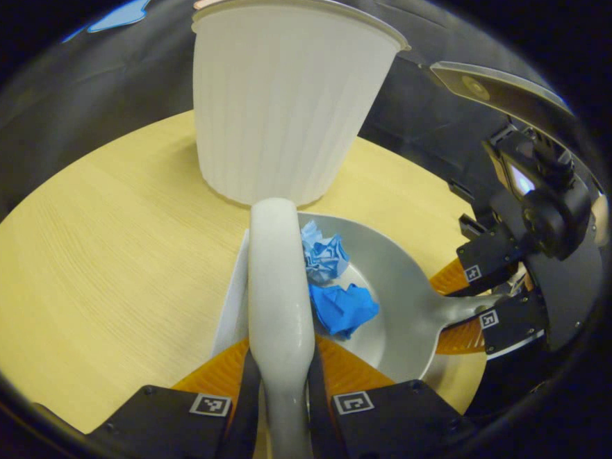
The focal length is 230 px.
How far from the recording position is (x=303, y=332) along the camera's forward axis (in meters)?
0.110

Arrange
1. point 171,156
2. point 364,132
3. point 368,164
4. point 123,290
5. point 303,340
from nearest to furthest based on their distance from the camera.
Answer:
point 303,340 → point 123,290 → point 171,156 → point 368,164 → point 364,132

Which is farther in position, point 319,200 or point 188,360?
point 319,200

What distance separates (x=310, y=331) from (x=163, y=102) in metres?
0.591

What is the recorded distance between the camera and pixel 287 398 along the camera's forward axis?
0.277ft

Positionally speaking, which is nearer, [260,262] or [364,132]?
[260,262]

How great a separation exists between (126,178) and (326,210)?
0.978 feet

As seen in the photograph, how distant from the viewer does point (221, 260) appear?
8.20 inches

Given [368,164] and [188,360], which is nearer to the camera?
[188,360]

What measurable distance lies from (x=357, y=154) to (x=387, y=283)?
1.170 feet

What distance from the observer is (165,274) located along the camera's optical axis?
17.9 centimetres

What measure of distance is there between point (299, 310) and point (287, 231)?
0.061m

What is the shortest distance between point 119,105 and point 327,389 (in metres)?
0.577

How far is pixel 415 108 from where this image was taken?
2.185ft

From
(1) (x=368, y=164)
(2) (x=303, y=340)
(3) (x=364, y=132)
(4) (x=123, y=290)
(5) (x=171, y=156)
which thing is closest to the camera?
(2) (x=303, y=340)

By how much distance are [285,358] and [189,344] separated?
109 mm

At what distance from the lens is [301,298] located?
0.123 meters

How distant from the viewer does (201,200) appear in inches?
9.82

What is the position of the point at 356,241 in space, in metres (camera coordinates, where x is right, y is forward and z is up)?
(0.050, 0.214, -0.013)

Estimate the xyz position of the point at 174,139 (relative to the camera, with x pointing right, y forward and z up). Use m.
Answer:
(-0.234, 0.318, 0.190)

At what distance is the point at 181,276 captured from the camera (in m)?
0.185

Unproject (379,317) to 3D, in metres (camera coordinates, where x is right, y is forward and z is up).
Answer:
(0.073, 0.188, -0.094)

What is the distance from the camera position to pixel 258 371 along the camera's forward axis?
0.092 meters
